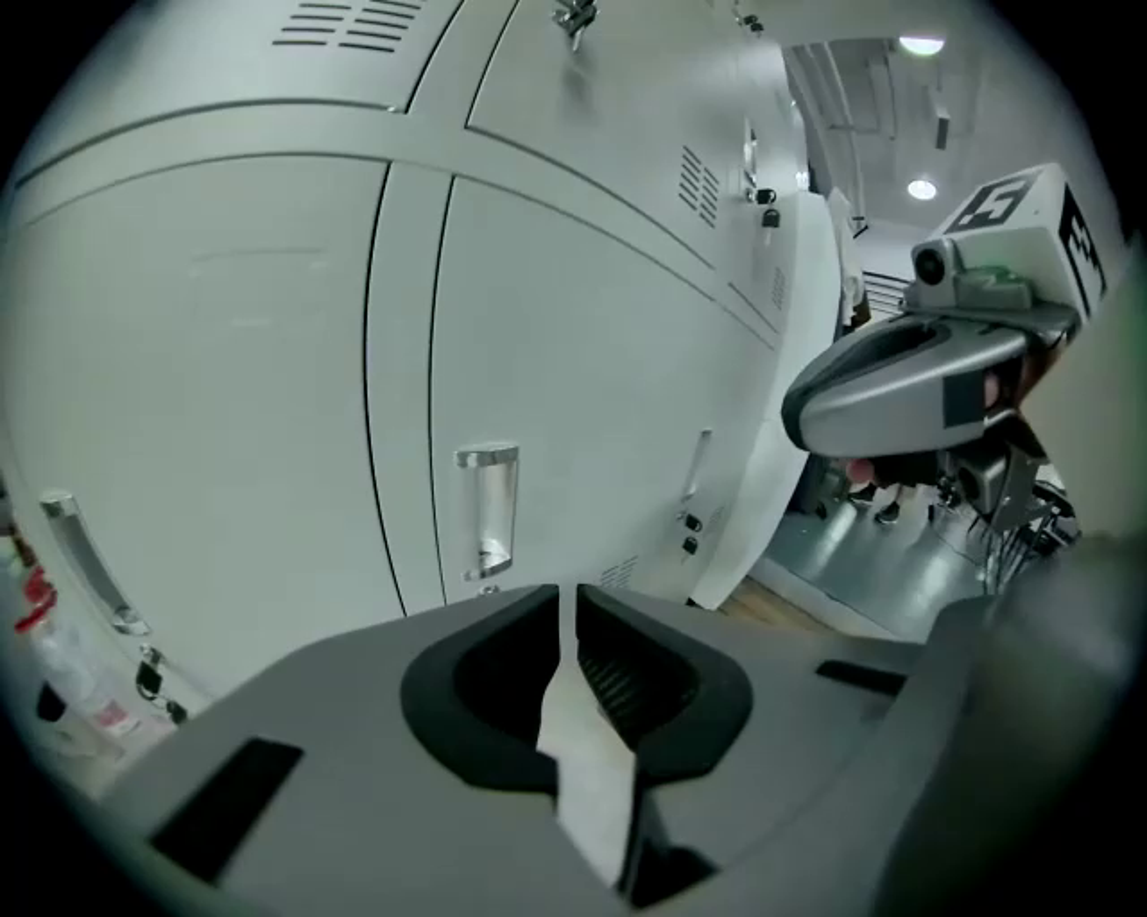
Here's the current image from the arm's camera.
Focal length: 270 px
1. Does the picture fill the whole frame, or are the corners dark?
The corners are dark, as the wide-angle lens gives a rounded view.
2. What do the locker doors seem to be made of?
They seem to be made of painted metal.
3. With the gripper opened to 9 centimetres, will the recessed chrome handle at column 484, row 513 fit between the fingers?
Yes
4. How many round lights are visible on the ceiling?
There are two round lights visible on the ceiling.
